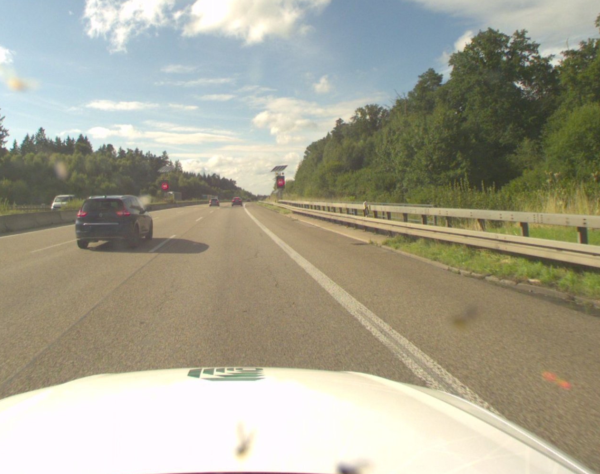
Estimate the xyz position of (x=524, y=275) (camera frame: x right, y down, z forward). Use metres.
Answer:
(3.66, 0.60, 8.73)

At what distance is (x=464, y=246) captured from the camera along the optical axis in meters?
11.0

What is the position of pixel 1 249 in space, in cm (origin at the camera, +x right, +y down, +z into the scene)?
(-928, 45, 1298)

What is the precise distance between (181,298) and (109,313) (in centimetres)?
123

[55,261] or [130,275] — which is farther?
[55,261]

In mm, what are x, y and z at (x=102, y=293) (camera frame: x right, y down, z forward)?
(-3215, 908, 7111)

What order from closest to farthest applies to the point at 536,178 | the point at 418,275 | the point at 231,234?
the point at 418,275 → the point at 231,234 → the point at 536,178

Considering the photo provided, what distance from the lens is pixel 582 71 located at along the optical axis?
196 ft

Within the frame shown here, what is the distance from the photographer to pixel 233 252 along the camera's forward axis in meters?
12.9

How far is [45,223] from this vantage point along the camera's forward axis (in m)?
24.5

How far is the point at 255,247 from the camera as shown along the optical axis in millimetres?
14151

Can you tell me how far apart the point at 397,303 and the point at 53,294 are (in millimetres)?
5304

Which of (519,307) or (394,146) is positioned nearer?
(519,307)

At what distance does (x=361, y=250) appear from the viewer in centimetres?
1352

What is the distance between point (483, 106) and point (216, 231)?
227 ft

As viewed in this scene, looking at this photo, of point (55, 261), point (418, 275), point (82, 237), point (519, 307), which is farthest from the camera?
point (82, 237)

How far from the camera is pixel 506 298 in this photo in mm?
7602

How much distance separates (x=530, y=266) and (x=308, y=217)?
22996 millimetres

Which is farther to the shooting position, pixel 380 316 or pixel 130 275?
pixel 130 275

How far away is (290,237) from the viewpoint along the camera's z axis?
17688 millimetres

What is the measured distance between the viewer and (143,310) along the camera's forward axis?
6156mm

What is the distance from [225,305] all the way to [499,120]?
261 feet

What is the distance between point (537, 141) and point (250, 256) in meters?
71.3
